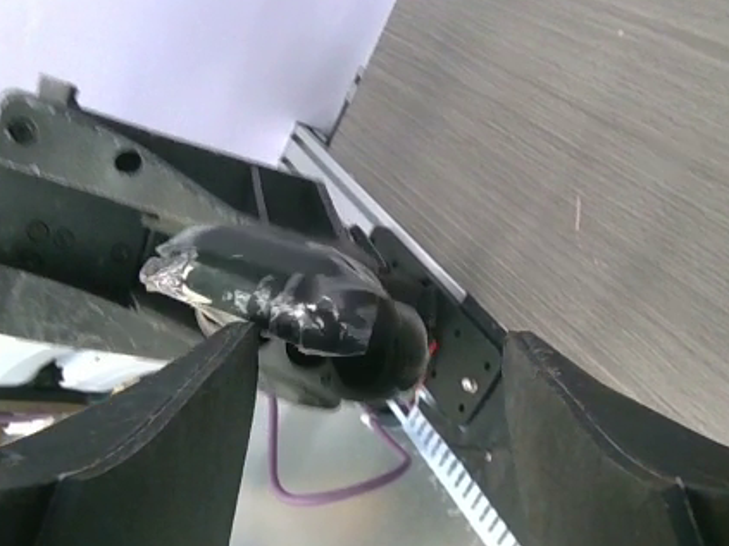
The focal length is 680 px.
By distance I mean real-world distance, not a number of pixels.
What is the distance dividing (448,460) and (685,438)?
449mm

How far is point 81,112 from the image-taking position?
0.199m

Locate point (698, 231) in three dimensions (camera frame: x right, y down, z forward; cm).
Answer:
(19.5, -2.4, 38.4)

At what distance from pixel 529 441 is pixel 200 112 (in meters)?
0.651

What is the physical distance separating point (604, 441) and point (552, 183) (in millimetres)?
414

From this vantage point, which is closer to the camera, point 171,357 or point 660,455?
point 660,455

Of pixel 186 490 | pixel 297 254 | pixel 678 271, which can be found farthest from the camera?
pixel 678 271

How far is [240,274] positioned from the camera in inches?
5.82

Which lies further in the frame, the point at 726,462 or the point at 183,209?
the point at 183,209

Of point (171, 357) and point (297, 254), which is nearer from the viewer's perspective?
point (297, 254)

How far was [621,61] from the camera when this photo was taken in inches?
17.33

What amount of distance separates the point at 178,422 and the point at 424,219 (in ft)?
1.609

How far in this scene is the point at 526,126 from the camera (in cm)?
49.8

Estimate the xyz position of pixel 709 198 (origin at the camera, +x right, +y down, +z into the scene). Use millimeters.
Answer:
(200, -43, 382)

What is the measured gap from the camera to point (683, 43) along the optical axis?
0.407 meters

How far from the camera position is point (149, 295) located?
203 millimetres

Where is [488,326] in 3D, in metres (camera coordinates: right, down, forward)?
(0.093, 0.040, 0.503)

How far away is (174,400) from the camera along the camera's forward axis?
0.326ft

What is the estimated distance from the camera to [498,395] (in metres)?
0.484

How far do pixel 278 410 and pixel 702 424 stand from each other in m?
0.449

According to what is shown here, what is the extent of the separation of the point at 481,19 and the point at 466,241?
0.187m

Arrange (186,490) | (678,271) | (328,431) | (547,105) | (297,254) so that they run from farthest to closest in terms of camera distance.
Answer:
(328,431), (547,105), (678,271), (297,254), (186,490)

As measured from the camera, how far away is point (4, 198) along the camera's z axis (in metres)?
0.208
